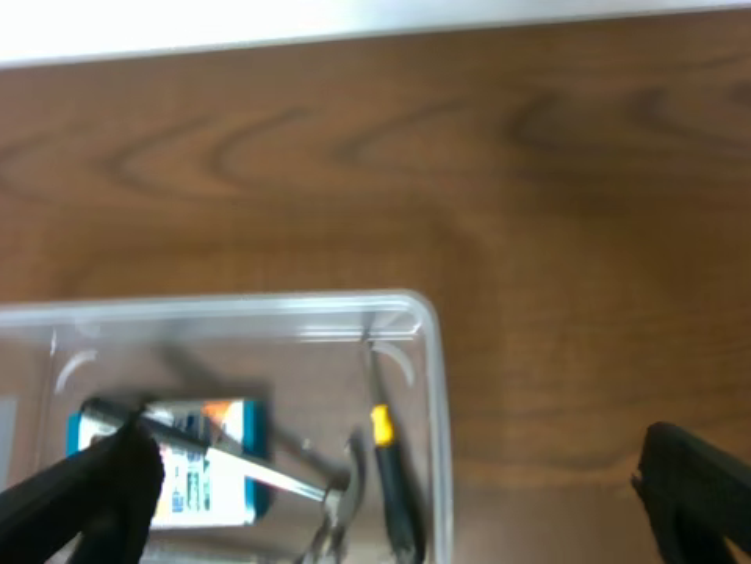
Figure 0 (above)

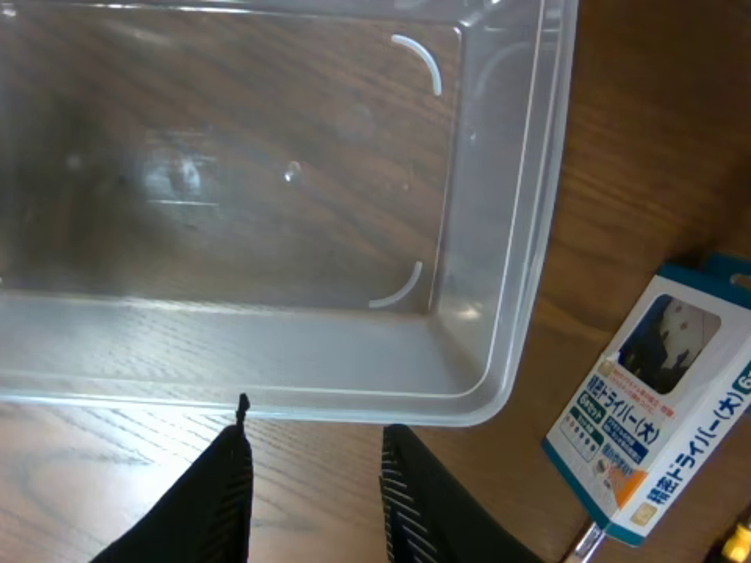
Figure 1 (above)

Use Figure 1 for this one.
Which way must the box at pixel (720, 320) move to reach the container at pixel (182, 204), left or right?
left
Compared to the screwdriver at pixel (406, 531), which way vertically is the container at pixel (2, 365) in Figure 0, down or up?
up
